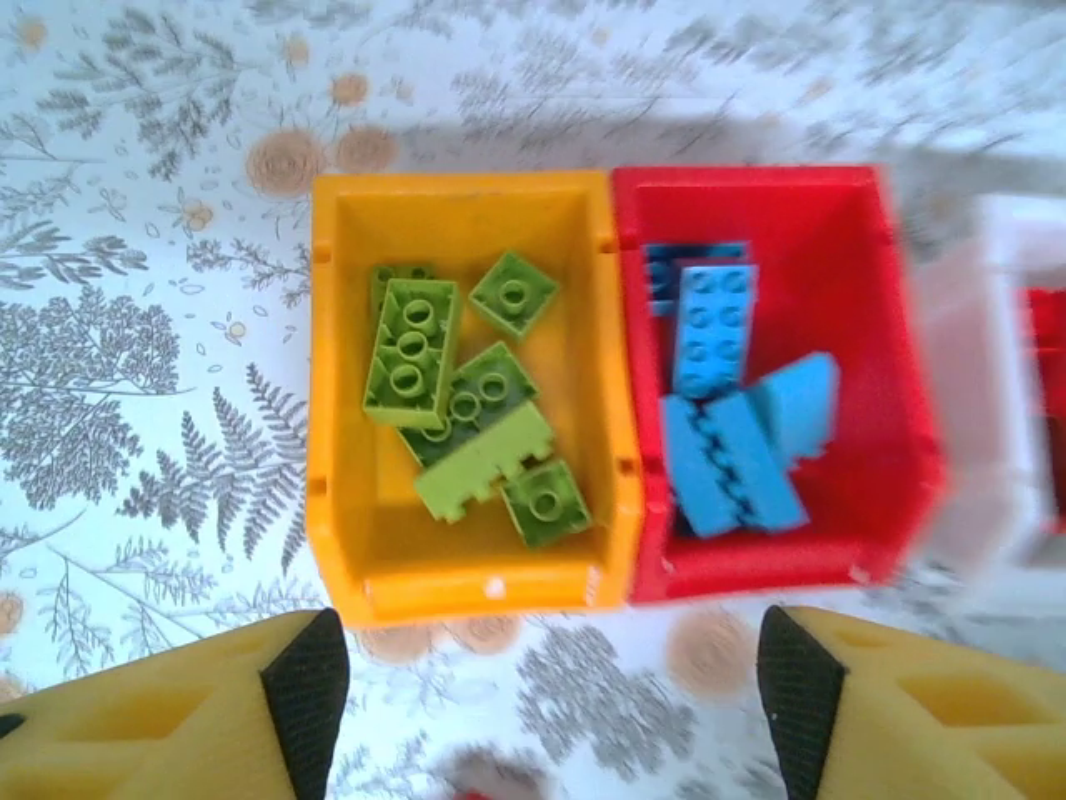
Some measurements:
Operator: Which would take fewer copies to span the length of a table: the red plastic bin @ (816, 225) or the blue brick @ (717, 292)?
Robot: the red plastic bin
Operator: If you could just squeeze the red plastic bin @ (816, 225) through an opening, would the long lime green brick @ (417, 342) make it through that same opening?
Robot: yes
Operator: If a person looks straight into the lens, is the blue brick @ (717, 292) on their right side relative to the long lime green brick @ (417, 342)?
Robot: no
